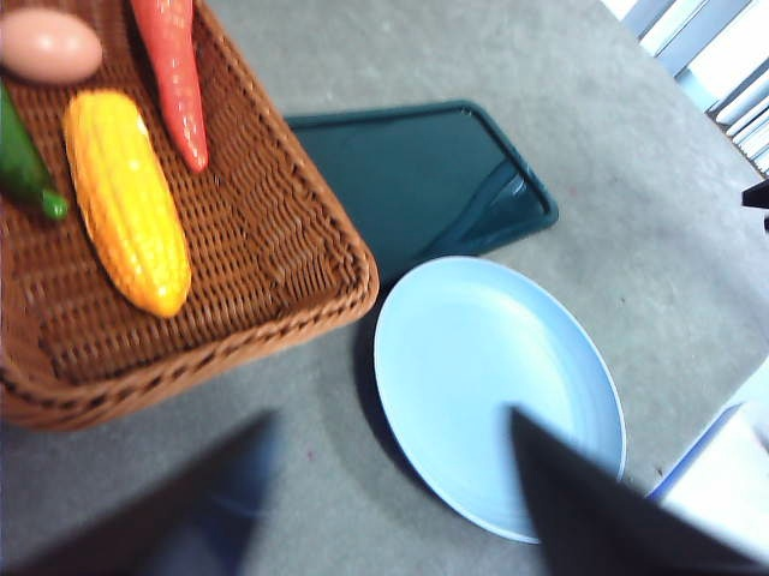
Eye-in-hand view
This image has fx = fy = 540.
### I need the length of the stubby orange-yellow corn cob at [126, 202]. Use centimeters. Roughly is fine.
About 14 centimeters.

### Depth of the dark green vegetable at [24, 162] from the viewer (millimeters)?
About 288 millimeters.

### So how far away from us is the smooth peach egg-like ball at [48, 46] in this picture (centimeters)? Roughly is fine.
About 32 centimeters.

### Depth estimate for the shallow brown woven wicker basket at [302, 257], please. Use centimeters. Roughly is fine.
About 34 centimeters.

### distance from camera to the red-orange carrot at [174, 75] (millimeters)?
About 351 millimeters.

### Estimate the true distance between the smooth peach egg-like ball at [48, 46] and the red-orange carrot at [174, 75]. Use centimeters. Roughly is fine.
About 7 centimeters.

